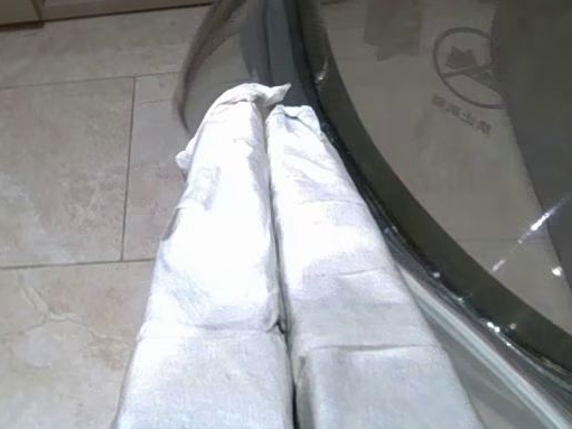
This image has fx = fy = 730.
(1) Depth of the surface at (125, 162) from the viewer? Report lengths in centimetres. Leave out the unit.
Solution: 111.3
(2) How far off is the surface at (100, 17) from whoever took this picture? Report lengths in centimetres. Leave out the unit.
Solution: 131.9
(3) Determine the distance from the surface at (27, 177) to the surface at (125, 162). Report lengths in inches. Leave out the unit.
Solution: 6.8
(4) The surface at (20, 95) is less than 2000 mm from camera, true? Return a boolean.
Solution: True
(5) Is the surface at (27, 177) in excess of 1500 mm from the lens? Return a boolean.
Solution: False
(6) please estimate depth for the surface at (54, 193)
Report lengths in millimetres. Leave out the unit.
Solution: 1111
